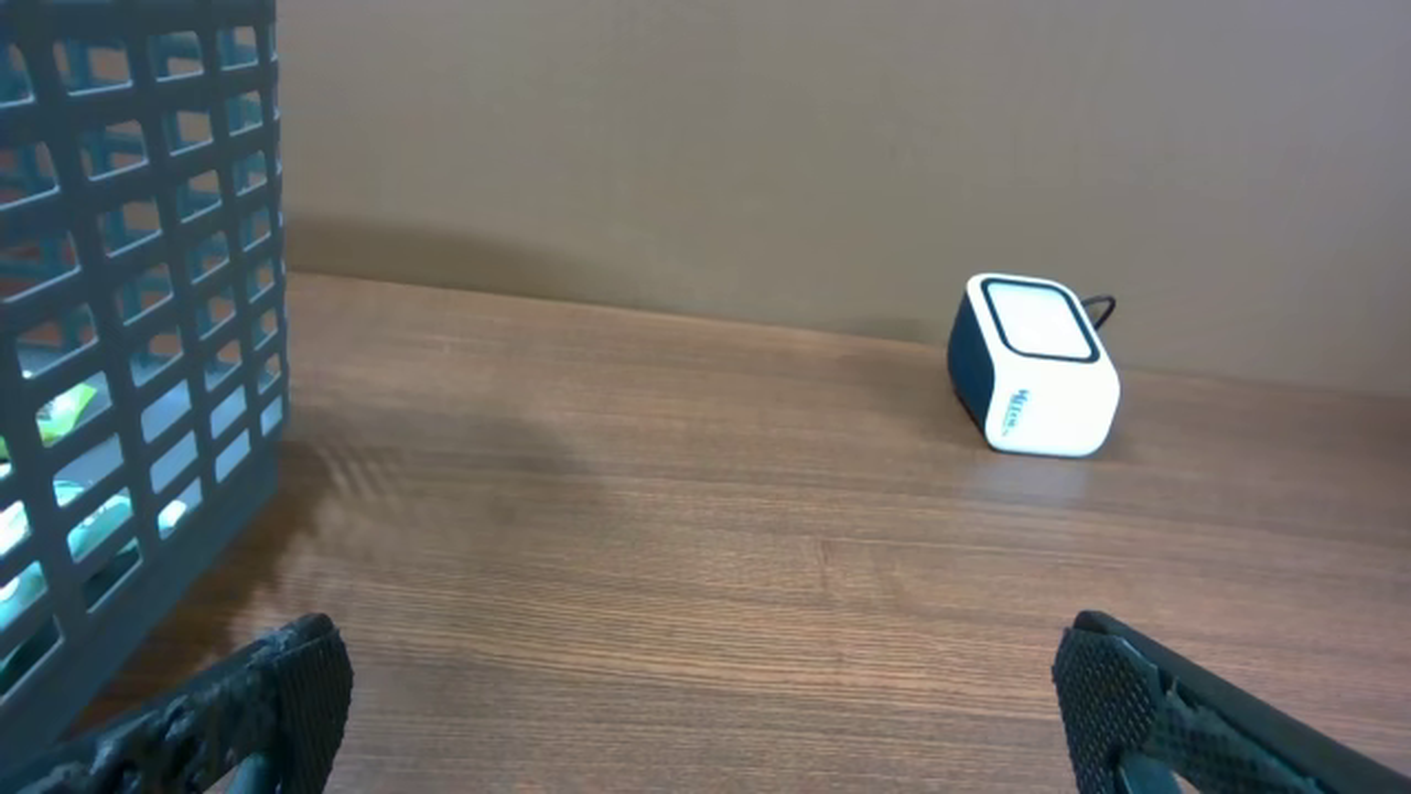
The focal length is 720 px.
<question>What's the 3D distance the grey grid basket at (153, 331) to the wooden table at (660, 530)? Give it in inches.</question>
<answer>approx. 9.2 inches</answer>
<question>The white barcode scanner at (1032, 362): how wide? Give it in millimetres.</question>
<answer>approx. 114 millimetres</answer>
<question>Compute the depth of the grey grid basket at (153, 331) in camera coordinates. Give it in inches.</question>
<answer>approx. 9.6 inches</answer>
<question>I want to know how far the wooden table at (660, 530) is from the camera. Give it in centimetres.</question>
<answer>approx. 37.8 centimetres</answer>
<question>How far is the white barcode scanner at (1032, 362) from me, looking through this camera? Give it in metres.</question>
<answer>approx. 0.475 metres</answer>
